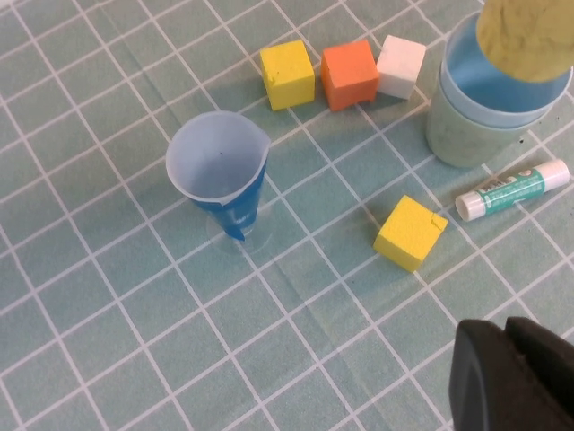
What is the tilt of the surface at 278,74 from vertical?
approximately 89°
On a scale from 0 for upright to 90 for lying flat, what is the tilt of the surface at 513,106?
approximately 12°
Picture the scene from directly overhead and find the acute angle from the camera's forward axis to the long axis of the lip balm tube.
approximately 73°
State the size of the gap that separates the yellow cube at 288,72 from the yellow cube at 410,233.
approximately 4.5 inches
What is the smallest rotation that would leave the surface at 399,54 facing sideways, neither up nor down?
approximately 89°
